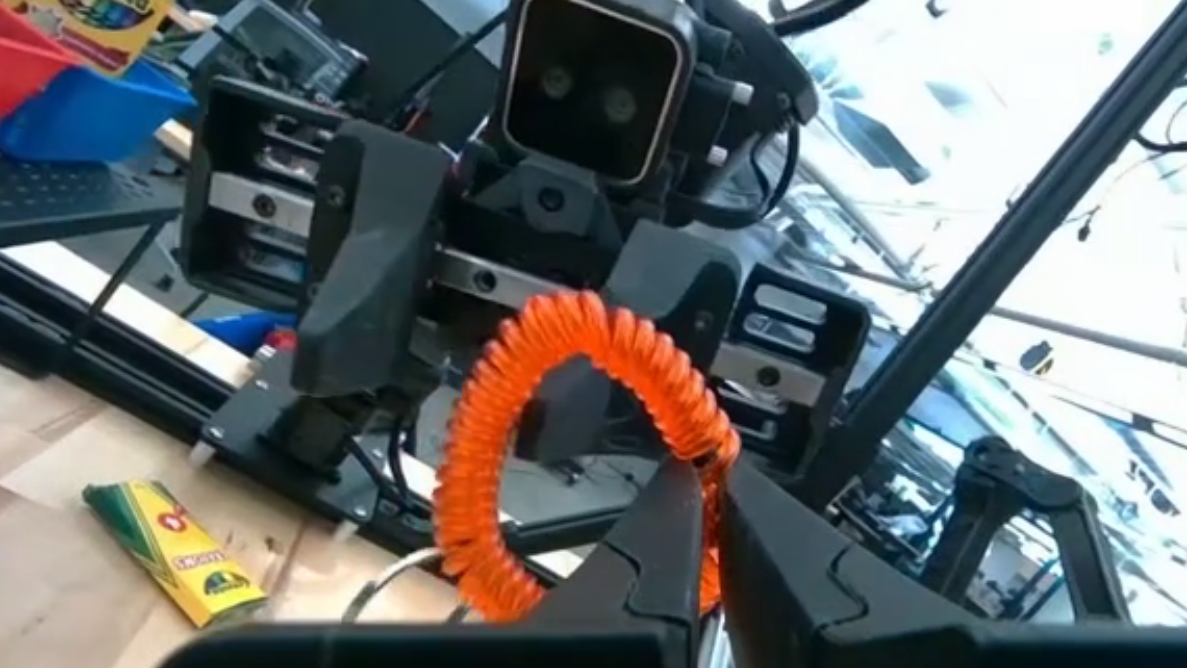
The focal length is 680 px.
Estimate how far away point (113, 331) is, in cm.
46.6
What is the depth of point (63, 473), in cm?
36.0
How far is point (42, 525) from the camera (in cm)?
32.4
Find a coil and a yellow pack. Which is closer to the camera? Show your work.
Coil: at (565, 327), depth ≈ 9.7 cm
Yellow pack: at (213, 589), depth ≈ 34.4 cm
Comparison: 9.7 < 34.4
Closer to the camera: coil
